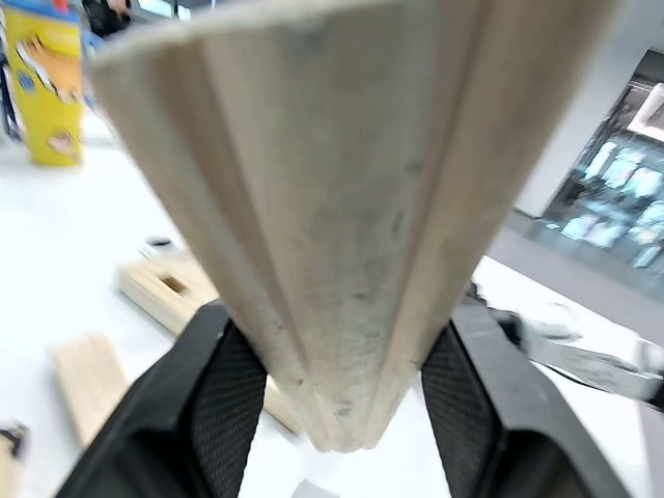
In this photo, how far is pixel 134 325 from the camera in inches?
11.47

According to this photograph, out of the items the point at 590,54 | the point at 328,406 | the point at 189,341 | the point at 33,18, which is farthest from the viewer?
the point at 33,18

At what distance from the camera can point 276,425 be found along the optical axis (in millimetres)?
251

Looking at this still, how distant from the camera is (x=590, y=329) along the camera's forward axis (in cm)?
32.6

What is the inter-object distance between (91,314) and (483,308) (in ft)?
1.109

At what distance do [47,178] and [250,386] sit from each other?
57.9 cm

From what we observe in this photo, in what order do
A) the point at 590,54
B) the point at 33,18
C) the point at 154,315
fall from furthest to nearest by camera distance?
the point at 33,18 > the point at 154,315 > the point at 590,54

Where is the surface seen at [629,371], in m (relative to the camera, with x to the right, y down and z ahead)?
(0.274, 0.095, 0.294)

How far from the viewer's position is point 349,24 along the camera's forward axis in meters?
0.030

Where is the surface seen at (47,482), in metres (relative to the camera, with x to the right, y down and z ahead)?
(-0.170, 0.123, 0.178)

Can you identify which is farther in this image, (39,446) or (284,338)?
(39,446)

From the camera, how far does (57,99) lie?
44.2cm

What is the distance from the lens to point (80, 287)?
0.309 m

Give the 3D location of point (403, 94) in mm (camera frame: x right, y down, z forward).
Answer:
(7, -20, 35)

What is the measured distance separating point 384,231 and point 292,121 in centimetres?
2.0

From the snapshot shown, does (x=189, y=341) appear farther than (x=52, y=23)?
No

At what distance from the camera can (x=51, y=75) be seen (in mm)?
422

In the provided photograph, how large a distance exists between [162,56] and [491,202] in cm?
4.5

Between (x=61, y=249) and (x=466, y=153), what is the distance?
44.1 cm

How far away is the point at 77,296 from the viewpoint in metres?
0.299

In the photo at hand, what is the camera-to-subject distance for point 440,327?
6.7 cm

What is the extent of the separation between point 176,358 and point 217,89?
0.157ft

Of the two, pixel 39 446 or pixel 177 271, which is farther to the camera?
pixel 177 271
